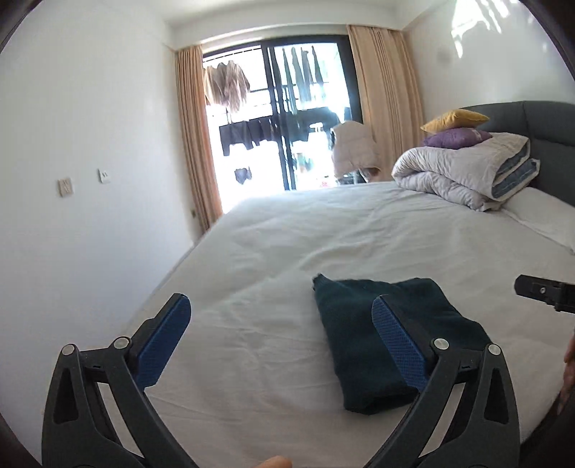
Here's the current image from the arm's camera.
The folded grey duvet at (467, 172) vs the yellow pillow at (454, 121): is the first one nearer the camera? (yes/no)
Yes
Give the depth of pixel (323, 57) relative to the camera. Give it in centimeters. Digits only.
226.2
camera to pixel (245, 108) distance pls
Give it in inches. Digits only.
108.0
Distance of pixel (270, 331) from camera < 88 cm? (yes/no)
Yes
